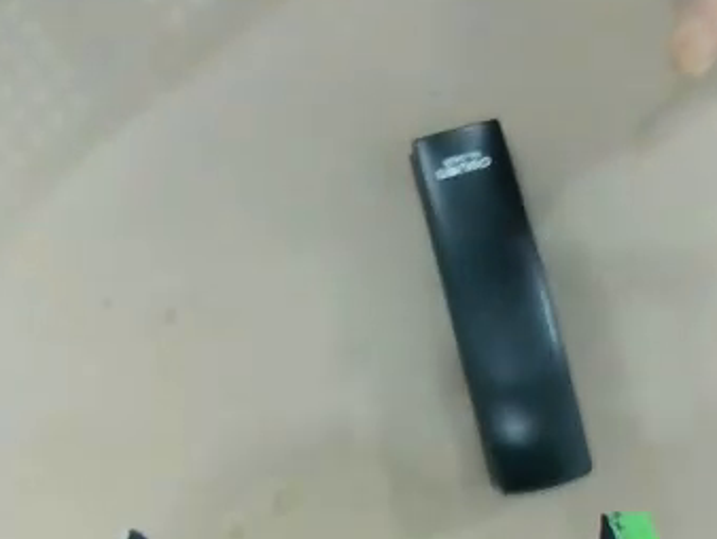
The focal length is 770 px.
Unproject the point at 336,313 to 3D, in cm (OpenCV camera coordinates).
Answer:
(-0.8, 1.5, 26.8)

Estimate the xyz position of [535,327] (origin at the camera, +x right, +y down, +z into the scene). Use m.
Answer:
(0.049, 0.016, 0.209)

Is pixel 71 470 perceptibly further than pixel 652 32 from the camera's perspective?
Yes

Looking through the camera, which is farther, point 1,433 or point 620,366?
point 1,433

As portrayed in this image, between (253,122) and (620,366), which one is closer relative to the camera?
(620,366)

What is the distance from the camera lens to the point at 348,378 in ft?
0.872

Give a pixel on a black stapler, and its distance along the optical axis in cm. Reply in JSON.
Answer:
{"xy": [499, 306], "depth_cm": 21.1}

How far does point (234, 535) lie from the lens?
0.269 m

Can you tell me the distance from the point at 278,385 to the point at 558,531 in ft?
0.366

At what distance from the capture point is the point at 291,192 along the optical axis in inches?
10.73

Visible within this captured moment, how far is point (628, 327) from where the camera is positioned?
253 millimetres

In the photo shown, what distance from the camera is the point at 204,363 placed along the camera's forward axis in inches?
10.77

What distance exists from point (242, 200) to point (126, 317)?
0.201 feet

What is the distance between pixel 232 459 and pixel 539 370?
0.401ft

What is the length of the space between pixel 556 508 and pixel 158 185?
0.607 ft

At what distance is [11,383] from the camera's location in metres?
0.285

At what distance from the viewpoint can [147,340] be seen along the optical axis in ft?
0.910

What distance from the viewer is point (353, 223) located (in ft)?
0.881
